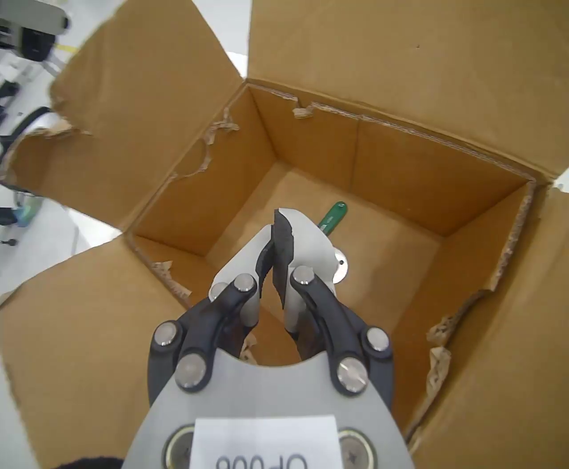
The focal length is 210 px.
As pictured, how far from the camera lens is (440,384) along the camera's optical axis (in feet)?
0.402

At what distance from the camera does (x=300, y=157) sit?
0.337m

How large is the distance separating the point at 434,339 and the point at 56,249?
6.691 ft

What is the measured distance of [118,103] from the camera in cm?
19.8

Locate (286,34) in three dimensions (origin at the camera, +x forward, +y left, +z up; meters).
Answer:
(0.215, -0.011, 0.205)

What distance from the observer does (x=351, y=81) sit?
7.66 inches

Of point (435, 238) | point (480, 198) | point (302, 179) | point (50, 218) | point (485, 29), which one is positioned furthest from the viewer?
point (50, 218)

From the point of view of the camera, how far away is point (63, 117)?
18.0 cm

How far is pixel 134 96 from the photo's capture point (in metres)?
0.202

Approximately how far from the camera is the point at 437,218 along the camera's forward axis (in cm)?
25.1

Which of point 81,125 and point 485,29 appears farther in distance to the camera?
point 81,125

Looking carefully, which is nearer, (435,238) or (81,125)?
(81,125)

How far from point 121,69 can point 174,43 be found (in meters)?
0.058

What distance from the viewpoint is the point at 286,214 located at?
0.114 metres

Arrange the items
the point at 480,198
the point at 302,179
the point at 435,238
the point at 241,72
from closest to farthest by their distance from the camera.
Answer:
the point at 480,198 < the point at 435,238 < the point at 302,179 < the point at 241,72

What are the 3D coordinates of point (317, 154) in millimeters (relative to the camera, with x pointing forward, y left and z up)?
(300, -58, 104)

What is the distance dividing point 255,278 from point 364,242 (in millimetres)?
254

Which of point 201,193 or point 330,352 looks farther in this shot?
point 201,193

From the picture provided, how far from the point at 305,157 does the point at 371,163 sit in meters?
0.110

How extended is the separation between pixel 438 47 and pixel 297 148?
0.199 meters

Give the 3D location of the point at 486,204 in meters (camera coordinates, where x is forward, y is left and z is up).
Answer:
(0.187, -0.197, 0.022)

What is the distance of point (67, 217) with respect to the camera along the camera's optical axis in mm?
1453

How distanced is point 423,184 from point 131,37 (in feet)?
1.059
